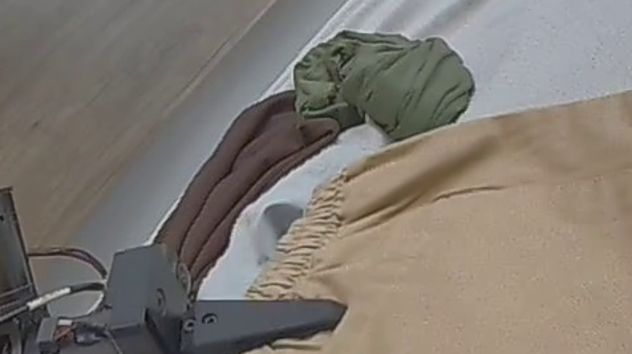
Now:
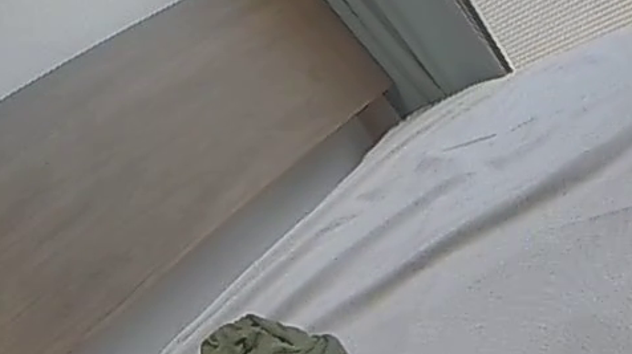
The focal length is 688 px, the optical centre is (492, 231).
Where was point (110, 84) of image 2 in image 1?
out of view
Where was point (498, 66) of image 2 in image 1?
out of view
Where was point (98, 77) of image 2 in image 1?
out of view
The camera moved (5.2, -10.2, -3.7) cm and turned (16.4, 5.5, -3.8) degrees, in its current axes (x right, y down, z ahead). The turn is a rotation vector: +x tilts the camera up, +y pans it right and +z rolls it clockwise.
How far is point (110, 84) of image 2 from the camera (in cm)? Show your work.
In image 1: out of view, so can't triangulate
Depth: about 109.7 cm
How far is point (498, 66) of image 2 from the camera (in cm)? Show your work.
In image 1: out of view, so can't triangulate
Depth: about 140.7 cm
